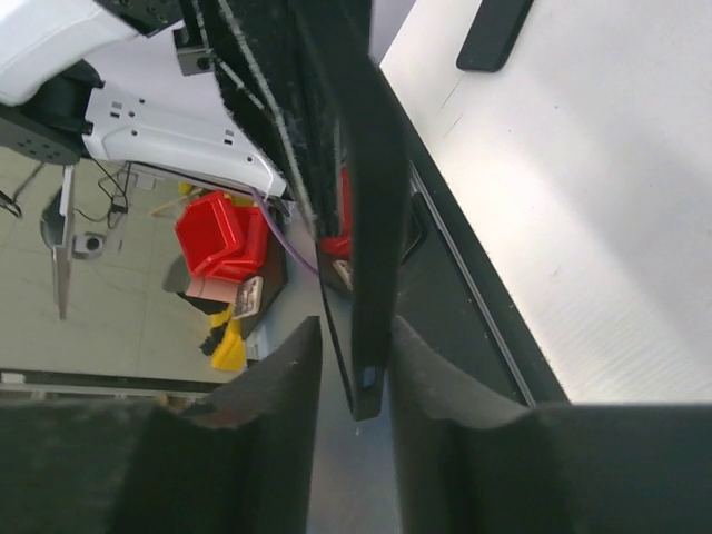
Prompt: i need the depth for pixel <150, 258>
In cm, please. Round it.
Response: Depth: 304 cm.

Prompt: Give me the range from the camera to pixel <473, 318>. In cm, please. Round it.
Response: 40 cm or so.

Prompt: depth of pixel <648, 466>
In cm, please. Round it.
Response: I'd say 3 cm.

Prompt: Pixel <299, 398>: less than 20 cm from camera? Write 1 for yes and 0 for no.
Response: 1

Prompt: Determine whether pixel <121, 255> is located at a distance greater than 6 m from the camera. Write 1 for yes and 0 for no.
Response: 0

